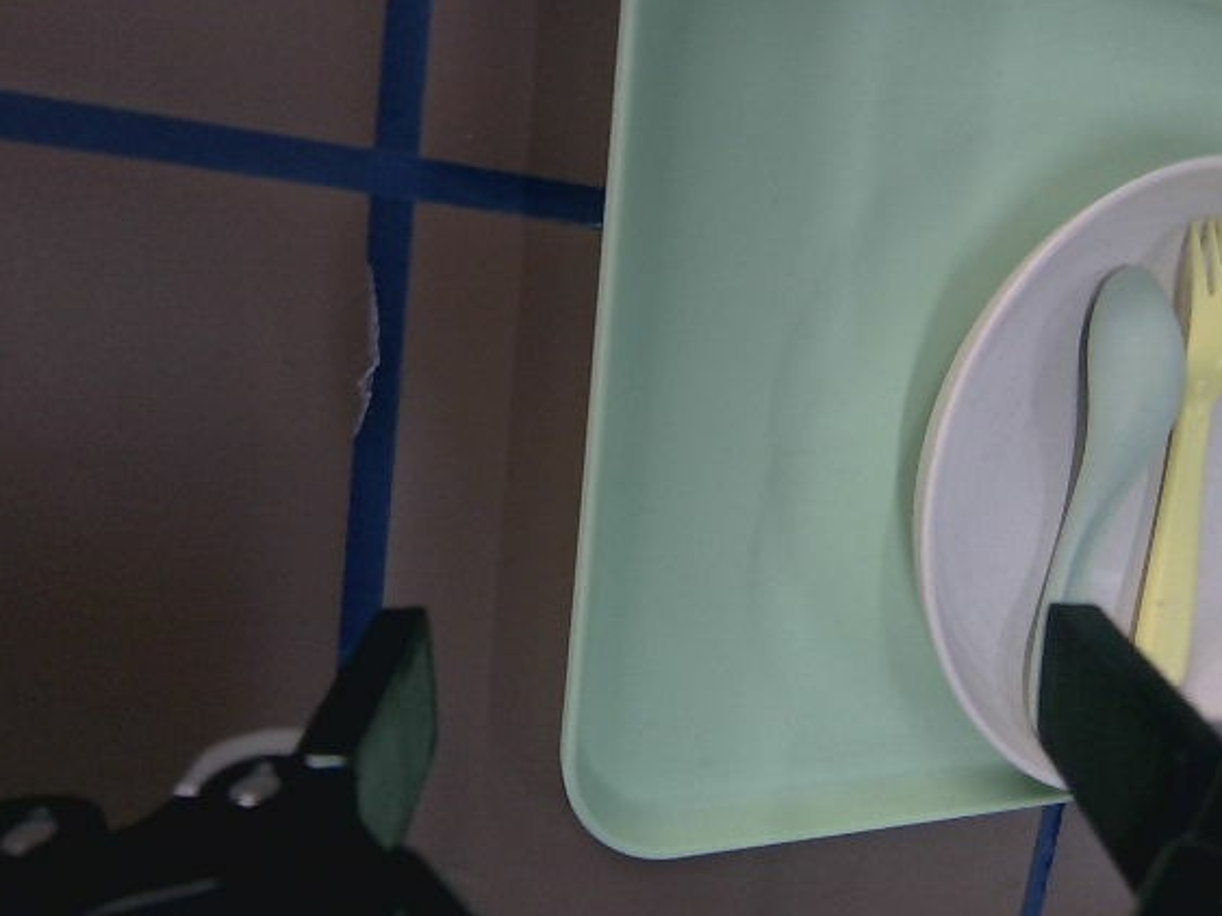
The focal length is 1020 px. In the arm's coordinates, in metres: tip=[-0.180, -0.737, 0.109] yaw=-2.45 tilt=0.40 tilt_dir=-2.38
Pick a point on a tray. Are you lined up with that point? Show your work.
Tray: pixel (886, 79)
Where the gripper would land: (548, 474)
Error right in the picture ≈ 0.096 m
Error up in the picture ≈ 0.099 m
Picture right, in the arm's axes = (cos(yaw), sin(yaw)) = (cos(-2.45), sin(-2.45)) = (-0.770, -0.638)
Picture up, in the arm's axes = (-sin(yaw), cos(yaw)) = (0.638, -0.770)
Move = error right * picture right + error up * picture up = 0.096 * (-0.770, -0.638) + 0.099 * (0.638, -0.770) = (-0.011, -0.137) m
Target = tip + move = (-0.180, -0.737) + (-0.011, -0.137) = (-0.191, -0.874) m
Distance to move = sqrt((-0.011)^2 + (-0.137)^2) = 0.137 m
Lined up (within 0.02 m)? 0.137 >= 0.02, so no
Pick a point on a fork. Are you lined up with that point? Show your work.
Fork: pixel (1218, 296)
Where the gripper would land: (548, 474)
Error right in the picture ≈ 0.207 m
Error up in the picture ≈ 0.037 m
Picture right, in the arm's axes = (cos(yaw), sin(yaw)) = (cos(-2.45), sin(-2.45)) = (-0.770, -0.638)
Picture up, in the arm's axes = (-sin(yaw), cos(yaw)) = (0.638, -0.770)
Move = error right * picture right + error up * picture up = 0.207 * (-0.770, -0.638) + 0.037 * (0.638, -0.770) = (-0.136, -0.161) m
Target = tip + move = (-0.180, -0.737) + (-0.136, -0.161) = (-0.316, -0.898) m
Distance to move = sqrt((-0.136)^2 + (-0.161)^2) = 0.211 m
Lined up (within 0.02 m)? 0.211 >= 0.02, so no
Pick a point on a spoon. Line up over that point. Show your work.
Spoon: pixel (1136, 361)
Where the gripper would land: (548, 474)
Error right in the picture ≈ 0.173 m
Error up in the picture ≈ 0.019 m
Picture right, in the arm's axes = (cos(yaw), sin(yaw)) = (cos(-2.45), sin(-2.45)) = (-0.770, -0.638)
Picture up, in the arm's axes = (-sin(yaw), cos(yaw)) = (0.638, -0.770)
Move = error right * picture right + error up * picture up = 0.173 * (-0.770, -0.638) + 0.019 * (0.638, -0.770) = (-0.121, -0.125) m
Target = tip + move = (-0.180, -0.737) + (-0.121, -0.125) = (-0.301, -0.862) m
Distance to move = sqrt((-0.121)^2 + (-0.125)^2) = 0.174 m
Lined up before moving (within 0.02 m)? 0.174 >= 0.02, so no
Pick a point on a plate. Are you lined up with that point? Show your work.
Plate: pixel (1001, 433)
Where the gripper would land: (548, 474)
Error right in the picture ≈ 0.136 m
Error up in the picture ≈ -0.001 m
Picture right, in the arm's axes = (cos(yaw), sin(yaw)) = (cos(-2.45), sin(-2.45)) = (-0.770, -0.638)
Picture up, in the arm's axes = (-sin(yaw), cos(yaw)) = (0.638, -0.770)
Move = error right * picture right + error up * picture up = 0.136 * (-0.770, -0.638) + (-0.001) * (0.638, -0.770) = (-0.105, -0.086) m
Target = tip + move = (-0.180, -0.737) + (-0.105, -0.086) = (-0.285, -0.823) m
Distance to move = sqrt((-0.105)^2 + (-0.086)^2) = 0.136 m
Lined up (within 0.02 m)? 0.136 >= 0.02, so no
